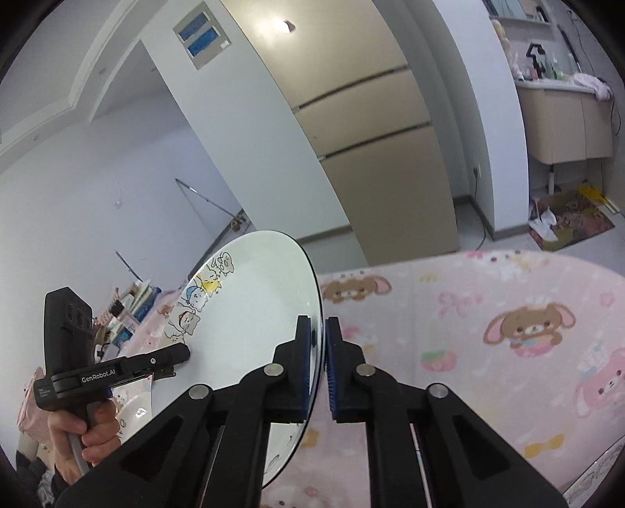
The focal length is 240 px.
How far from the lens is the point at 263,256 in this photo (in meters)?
0.194

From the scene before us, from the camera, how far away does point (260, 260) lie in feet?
0.650

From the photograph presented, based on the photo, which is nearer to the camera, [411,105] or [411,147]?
[411,105]

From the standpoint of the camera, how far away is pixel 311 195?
5.627 feet

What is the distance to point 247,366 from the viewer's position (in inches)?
6.66

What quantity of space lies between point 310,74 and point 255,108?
0.757 metres

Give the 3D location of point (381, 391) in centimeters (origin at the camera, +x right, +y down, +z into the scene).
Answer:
(2.3, 4.2, 6.6)

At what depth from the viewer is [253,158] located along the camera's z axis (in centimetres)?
159.9

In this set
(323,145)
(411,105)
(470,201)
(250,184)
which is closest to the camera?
(411,105)

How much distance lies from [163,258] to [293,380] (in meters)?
2.864

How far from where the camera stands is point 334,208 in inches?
68.72

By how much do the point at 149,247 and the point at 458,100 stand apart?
9.838 ft

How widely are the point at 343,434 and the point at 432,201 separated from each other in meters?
1.058

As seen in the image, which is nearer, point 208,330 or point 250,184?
point 208,330

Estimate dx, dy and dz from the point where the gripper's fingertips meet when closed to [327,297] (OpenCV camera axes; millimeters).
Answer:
(19, 9, 165)

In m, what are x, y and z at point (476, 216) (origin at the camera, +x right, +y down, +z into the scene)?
(1.071, -0.286, 1.267)

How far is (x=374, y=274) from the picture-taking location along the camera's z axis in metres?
0.285

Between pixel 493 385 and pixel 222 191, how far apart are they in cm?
368.3

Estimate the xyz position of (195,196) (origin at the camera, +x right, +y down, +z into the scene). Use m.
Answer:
(-1.563, -0.868, 2.881)

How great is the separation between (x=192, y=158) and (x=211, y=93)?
187.3 centimetres

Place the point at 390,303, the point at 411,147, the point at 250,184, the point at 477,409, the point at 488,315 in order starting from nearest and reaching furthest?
1. the point at 477,409
2. the point at 488,315
3. the point at 390,303
4. the point at 411,147
5. the point at 250,184

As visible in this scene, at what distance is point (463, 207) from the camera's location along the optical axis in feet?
4.569

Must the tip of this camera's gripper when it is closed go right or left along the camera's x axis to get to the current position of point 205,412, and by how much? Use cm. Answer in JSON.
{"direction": "left", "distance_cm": 3.4}

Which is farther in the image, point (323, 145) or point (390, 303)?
point (323, 145)

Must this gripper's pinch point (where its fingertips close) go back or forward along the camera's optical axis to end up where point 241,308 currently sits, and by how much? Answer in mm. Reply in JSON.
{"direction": "forward", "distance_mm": 73}

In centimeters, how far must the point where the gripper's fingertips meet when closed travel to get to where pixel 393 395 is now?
7.0

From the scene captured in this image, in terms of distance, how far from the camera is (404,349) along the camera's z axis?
0.193m
